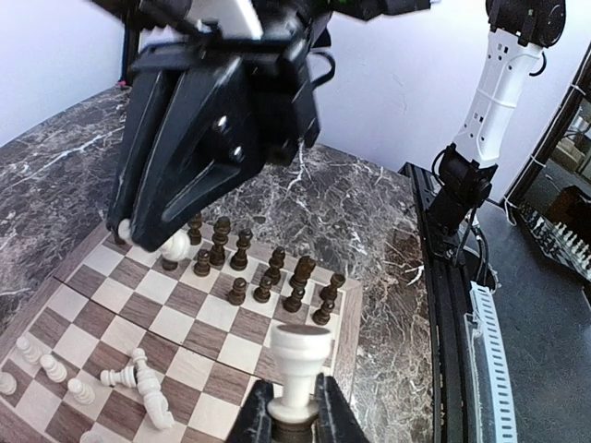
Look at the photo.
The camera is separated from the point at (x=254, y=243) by 34.0cm.
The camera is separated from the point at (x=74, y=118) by 48.3cm.
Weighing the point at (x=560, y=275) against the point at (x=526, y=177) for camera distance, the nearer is the point at (x=560, y=275).
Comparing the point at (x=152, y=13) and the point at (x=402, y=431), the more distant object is the point at (x=402, y=431).
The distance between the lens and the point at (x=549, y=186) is 304.3cm.
